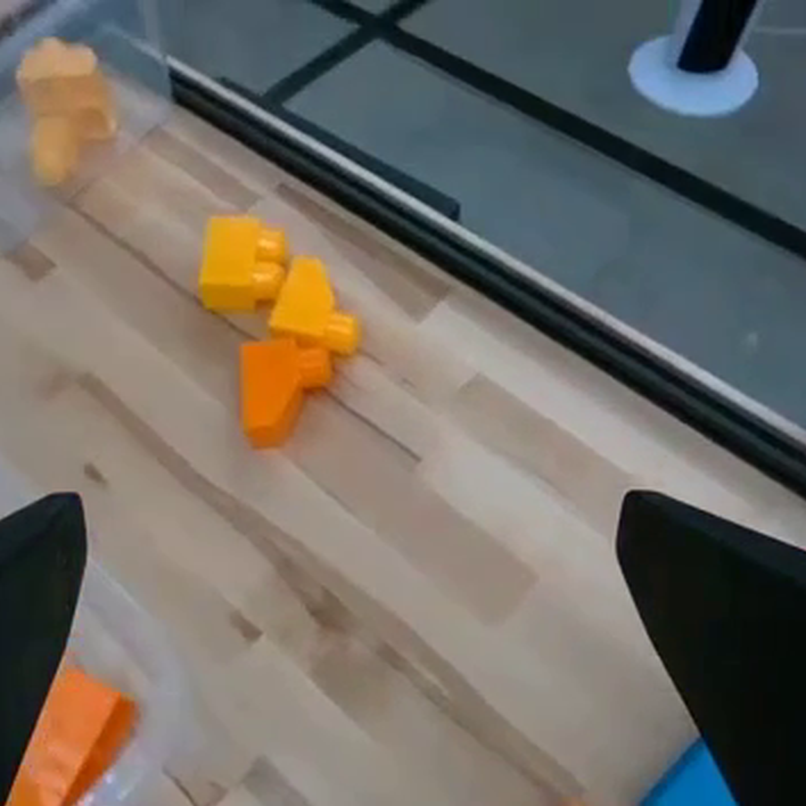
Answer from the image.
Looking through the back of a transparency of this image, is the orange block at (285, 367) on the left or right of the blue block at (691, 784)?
Right
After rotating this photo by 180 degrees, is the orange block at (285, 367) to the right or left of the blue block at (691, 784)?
Right
